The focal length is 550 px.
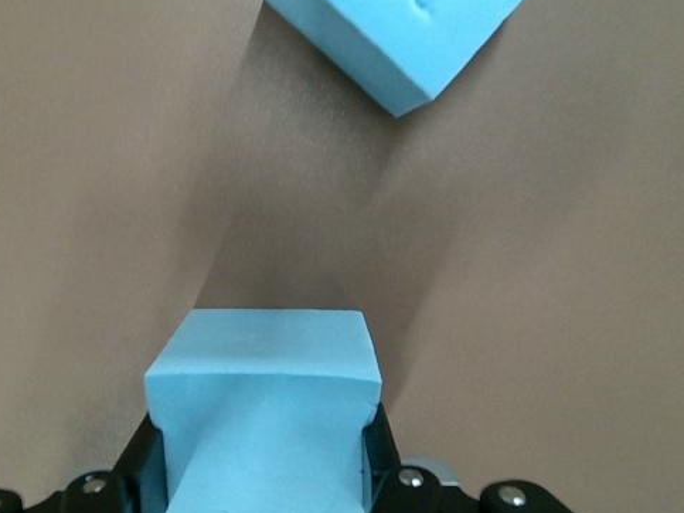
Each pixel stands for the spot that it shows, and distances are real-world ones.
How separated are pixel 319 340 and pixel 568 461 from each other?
0.374ft

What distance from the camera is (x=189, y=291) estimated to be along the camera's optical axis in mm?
190

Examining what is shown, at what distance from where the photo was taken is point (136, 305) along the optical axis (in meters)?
0.190

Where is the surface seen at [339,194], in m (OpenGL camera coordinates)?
(-0.001, 0.021, -0.188)

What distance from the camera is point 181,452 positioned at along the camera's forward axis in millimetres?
139

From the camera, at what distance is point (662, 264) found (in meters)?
0.199

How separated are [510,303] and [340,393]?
86mm

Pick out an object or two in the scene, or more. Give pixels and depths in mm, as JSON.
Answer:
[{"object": "light blue block", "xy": [264, 454], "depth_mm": 140}]

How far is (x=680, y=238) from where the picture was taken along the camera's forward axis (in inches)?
7.81

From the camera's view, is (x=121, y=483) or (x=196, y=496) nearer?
(x=121, y=483)

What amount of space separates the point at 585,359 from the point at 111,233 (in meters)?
0.174

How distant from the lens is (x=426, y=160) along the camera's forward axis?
18.8 cm

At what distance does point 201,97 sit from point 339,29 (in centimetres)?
6.2

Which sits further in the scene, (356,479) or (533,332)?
(533,332)

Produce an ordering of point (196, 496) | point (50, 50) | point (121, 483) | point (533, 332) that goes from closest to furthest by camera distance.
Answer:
point (121, 483), point (196, 496), point (50, 50), point (533, 332)

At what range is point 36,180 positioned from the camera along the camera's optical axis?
18.0cm

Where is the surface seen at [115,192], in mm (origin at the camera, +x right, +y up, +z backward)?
(-78, 22, -182)

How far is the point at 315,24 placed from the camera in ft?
0.495
